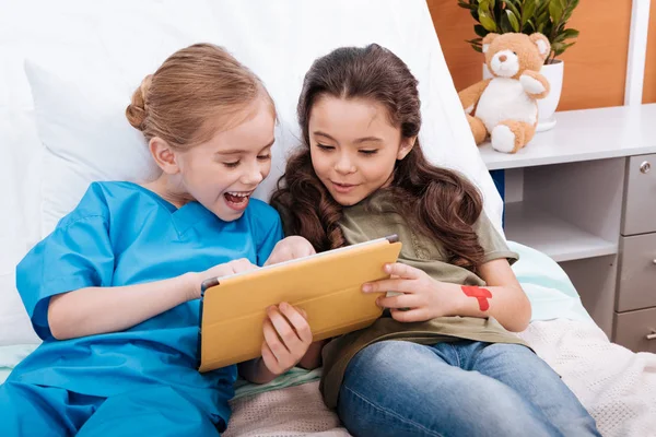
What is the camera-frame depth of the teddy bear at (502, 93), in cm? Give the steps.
Opposite edges: (507, 32), (507, 153)
Actual size parallel to the image plane ≈ 30.2 cm
Size in the image = 153 − 32 = 121 px
Focal length ≈ 700 px
Depth = focal length × actual size / size in the image = 700 × 30.2 / 121 = 174.7 cm
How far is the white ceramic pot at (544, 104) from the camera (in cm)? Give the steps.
Opposite edges: (483, 78), (563, 78)
Actual size parallel to the image plane ≈ 21.8 cm
Size in the image = 563 − 483 = 80 px
Depth = focal length × actual size / size in the image = 700 × 21.8 / 80 = 190.8 cm
